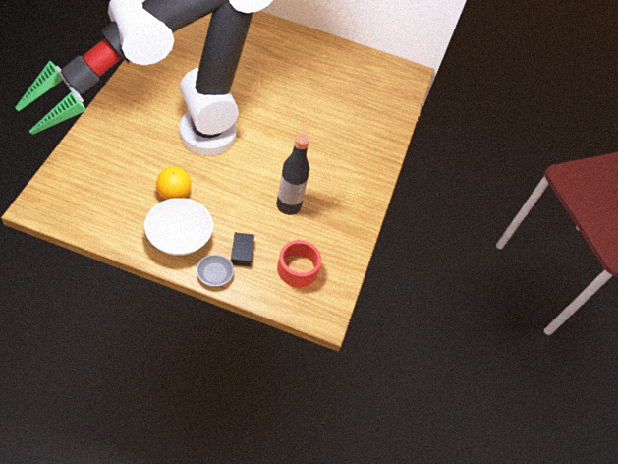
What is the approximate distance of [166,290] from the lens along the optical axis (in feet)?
7.418

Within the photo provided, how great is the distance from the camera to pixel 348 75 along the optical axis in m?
1.825

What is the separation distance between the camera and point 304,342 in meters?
2.228

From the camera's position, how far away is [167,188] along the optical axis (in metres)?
1.445

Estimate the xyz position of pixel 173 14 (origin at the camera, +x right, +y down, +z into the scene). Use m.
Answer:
(-0.271, -0.434, 1.295)

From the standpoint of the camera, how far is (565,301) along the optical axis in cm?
248.4

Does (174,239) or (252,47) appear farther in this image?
(252,47)

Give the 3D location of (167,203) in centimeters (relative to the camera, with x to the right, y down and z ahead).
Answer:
(-31.5, -6.2, 144.1)

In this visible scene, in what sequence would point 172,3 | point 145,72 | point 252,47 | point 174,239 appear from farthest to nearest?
point 252,47 > point 145,72 > point 174,239 > point 172,3

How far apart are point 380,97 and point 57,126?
4.772 ft

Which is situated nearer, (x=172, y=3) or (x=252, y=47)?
(x=172, y=3)

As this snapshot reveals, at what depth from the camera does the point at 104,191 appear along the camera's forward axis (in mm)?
1486

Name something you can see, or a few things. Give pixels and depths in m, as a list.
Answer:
- bottle (294,178): 1.413 m
- box (242,249): 1.423 m
- bowl (179,226): 1.457 m

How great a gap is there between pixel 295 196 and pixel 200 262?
0.258 metres

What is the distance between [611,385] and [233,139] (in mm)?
1625

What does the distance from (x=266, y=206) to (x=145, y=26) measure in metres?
0.480

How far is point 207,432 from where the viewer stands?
2.009 m

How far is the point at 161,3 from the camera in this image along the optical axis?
1.292 meters
